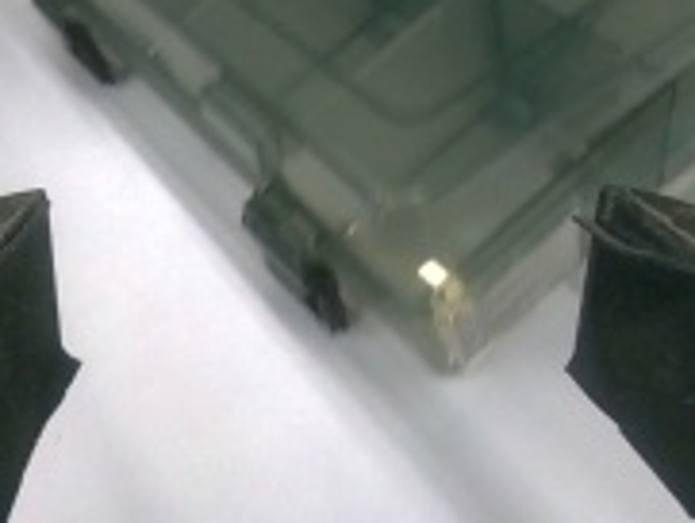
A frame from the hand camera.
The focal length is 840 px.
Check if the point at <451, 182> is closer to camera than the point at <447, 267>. no
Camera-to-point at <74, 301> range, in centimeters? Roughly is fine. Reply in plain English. Seen from the camera, the point at <74, 301> lies at a depth of 22 centimetres.
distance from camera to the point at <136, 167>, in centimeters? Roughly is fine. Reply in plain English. Looking through the camera, the point at <136, 167> is about 24 centimetres away.
